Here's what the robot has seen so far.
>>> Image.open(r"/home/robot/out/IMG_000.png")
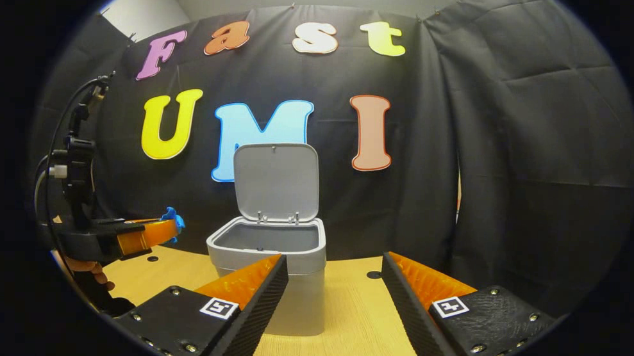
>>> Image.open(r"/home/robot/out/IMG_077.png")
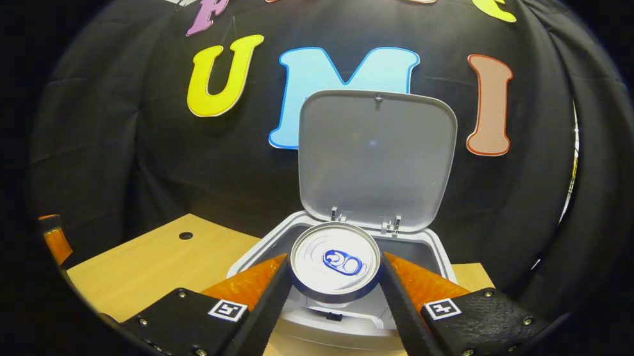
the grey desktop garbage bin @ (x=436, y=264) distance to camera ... 18.7 cm.
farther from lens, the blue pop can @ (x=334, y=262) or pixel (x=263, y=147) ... Pixel (x=263, y=147).
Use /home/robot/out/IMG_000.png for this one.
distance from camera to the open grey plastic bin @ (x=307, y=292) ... 30.7 cm.
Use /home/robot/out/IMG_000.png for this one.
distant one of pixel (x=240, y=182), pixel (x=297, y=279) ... Pixel (x=240, y=182).
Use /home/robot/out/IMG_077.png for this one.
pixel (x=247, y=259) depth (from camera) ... 18.8 cm.
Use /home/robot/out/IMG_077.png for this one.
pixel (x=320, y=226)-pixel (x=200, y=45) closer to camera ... Pixel (x=320, y=226).
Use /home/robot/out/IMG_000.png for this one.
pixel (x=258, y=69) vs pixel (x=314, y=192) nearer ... Pixel (x=314, y=192).
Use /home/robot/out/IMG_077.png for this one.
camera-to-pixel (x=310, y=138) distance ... 26.4 cm.
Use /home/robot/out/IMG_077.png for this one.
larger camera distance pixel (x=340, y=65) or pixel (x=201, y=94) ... Pixel (x=201, y=94).
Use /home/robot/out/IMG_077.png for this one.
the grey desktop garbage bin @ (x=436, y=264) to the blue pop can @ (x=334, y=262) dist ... 14.4 cm.
